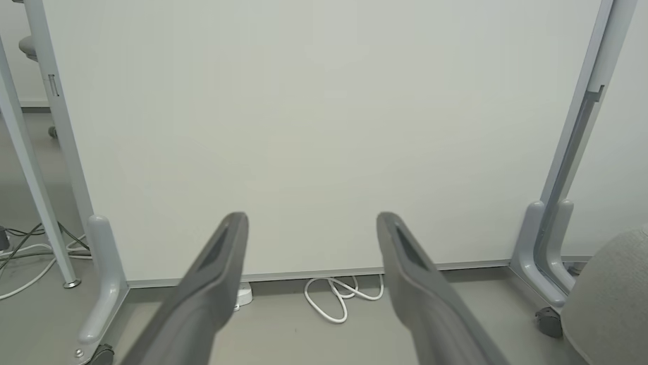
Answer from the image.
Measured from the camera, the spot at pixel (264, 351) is 26.7 in away.
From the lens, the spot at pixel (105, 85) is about 23.0 in away.
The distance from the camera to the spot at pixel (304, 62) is 24.0 in.
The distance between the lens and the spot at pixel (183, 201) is 27.0 in.
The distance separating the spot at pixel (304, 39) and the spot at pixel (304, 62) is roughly 1.5 in.
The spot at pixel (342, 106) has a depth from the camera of 25.5 in.
